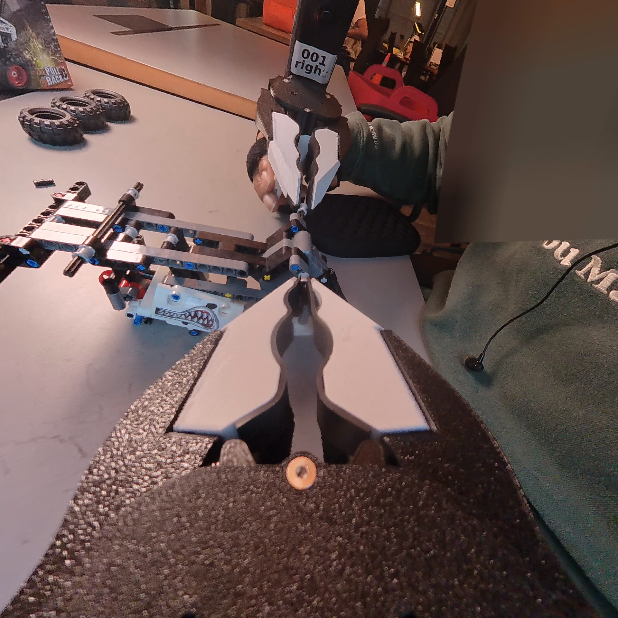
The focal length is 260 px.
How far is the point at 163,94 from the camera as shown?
0.515m

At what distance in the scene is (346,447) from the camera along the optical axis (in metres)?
0.075

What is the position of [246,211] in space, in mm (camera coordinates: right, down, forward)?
(-81, -124, 332)

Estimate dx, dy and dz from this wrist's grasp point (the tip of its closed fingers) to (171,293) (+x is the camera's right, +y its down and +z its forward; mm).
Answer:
(-90, 4, 17)

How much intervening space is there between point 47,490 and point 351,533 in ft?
0.563

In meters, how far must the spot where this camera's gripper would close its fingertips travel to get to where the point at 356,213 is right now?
0.253

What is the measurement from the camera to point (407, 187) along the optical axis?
37.5 cm

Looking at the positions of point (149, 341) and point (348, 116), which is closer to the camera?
point (149, 341)

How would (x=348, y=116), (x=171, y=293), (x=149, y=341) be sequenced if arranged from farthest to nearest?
(x=348, y=116), (x=149, y=341), (x=171, y=293)

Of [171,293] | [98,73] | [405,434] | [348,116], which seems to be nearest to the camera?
[405,434]

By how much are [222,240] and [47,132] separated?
0.315 meters

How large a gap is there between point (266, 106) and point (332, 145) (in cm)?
6.9

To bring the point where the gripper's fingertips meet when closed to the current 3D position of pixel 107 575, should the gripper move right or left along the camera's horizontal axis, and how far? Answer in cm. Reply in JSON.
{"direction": "left", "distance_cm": 3.1}

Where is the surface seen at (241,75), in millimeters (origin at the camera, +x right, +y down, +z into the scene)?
(-167, -582, 647)

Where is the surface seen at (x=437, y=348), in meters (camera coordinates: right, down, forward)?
(0.127, 0.039, 0.255)

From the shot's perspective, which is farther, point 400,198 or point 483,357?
point 400,198

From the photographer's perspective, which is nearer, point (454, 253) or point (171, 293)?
point (171, 293)

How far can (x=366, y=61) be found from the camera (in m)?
2.547

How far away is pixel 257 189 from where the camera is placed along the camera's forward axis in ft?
0.839

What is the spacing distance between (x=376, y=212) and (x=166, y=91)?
0.512 meters

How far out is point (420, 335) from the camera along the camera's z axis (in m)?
0.272

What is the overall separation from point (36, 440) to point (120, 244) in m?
0.117

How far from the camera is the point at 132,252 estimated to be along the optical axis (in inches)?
6.04

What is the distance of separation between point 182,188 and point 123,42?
52.8cm

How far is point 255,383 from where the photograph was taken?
2.99 inches

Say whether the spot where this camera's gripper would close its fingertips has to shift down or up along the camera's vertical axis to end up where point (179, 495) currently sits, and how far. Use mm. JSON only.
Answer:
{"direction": "down", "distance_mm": 49}

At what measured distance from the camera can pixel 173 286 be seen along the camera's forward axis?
0.560 feet
